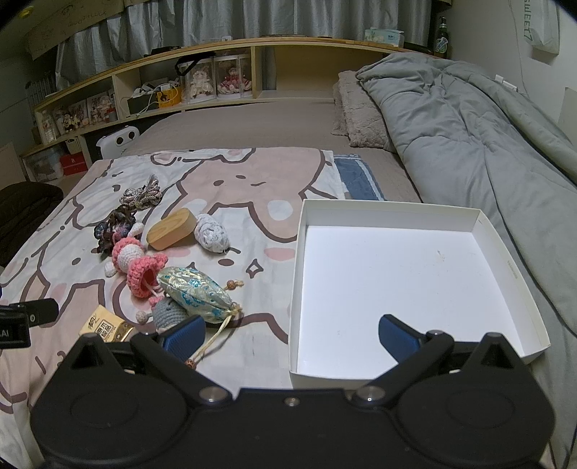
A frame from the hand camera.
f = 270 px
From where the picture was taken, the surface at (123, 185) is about 556 millimeters away.
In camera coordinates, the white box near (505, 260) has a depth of 312 millimeters.
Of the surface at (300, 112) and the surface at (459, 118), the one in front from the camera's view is the surface at (459, 118).
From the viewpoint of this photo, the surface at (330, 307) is 321 millimeters away.
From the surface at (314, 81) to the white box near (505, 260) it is 1252 millimeters.
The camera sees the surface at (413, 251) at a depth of 386 millimeters.
